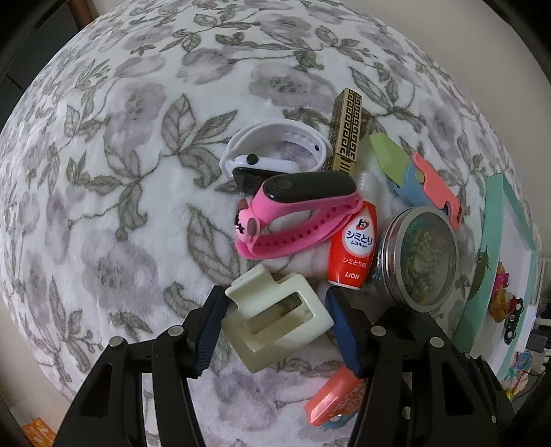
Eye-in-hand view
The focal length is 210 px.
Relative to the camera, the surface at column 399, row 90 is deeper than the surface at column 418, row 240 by 4.3 centimeters.
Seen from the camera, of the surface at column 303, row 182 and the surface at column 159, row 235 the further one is the surface at column 159, row 235.
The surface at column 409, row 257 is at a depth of 10.8 centimeters.
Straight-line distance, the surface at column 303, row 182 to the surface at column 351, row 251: 5.2 centimeters.
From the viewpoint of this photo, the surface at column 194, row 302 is 12.0 centimeters away.
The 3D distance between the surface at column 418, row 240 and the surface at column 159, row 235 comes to 16.4 centimeters.
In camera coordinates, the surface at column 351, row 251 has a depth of 11.5 centimeters.
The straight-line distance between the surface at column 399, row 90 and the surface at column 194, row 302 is 26.8 centimeters.
